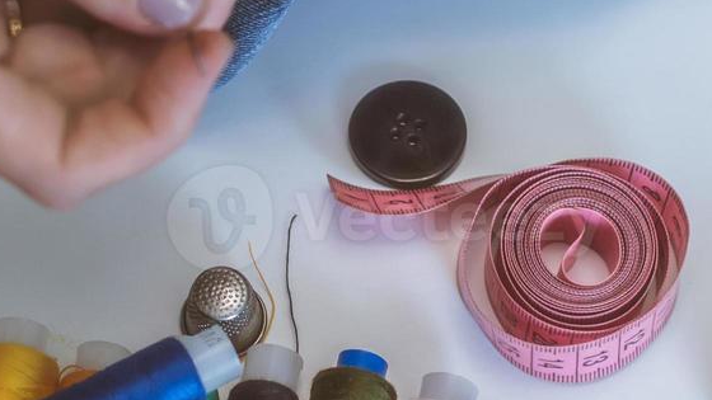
the rolled tape measure near (543,290) grasp width	51 millimeters
the rolled tape measure near (543,290) longest dimension	83 millimeters
the rolled tape measure near (543,290) depth (from camera)	513 millimeters
